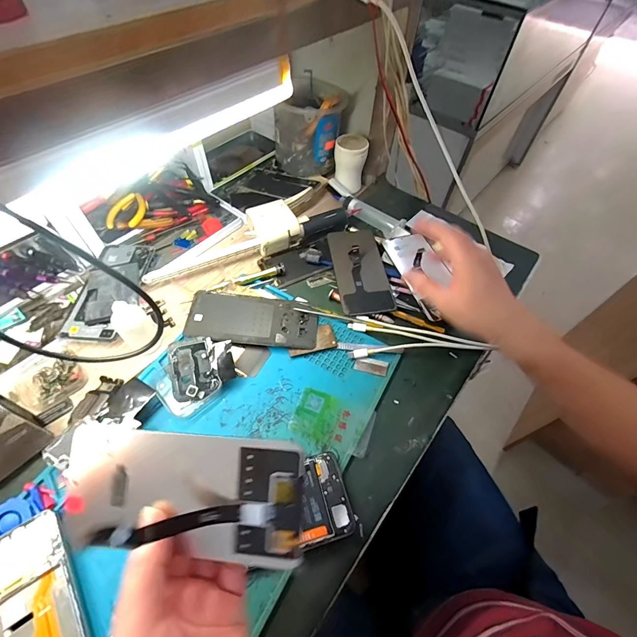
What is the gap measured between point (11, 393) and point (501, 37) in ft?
4.163

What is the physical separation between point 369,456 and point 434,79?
3.745ft

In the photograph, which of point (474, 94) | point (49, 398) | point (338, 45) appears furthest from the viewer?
point (474, 94)

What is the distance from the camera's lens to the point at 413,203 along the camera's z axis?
0.597 m

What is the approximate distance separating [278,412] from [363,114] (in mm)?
518

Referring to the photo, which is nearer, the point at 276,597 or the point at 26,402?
the point at 276,597

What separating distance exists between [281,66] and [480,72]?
95.6cm

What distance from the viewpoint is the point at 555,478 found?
1.010 meters

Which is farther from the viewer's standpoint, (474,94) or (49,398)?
(474,94)

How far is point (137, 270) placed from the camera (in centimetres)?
45.7

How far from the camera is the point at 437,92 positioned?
3.414 feet

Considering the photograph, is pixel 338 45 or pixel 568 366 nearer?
pixel 568 366

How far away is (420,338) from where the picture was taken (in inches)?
16.53

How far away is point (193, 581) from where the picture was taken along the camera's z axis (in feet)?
0.727

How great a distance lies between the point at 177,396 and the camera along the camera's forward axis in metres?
0.371

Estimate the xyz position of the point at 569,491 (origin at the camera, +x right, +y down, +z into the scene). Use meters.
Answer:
(0.731, 0.503, 0.980)

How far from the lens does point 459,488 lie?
55.8cm

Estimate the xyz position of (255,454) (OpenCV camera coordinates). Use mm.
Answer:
(-40, 86, 212)

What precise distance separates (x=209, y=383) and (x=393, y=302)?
0.253m

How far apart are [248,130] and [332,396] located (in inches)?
23.50

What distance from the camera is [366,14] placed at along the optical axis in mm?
349

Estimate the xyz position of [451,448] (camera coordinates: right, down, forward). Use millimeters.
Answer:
(242, 237, 612)

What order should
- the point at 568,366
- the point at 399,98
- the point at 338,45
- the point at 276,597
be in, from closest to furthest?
the point at 276,597, the point at 568,366, the point at 399,98, the point at 338,45
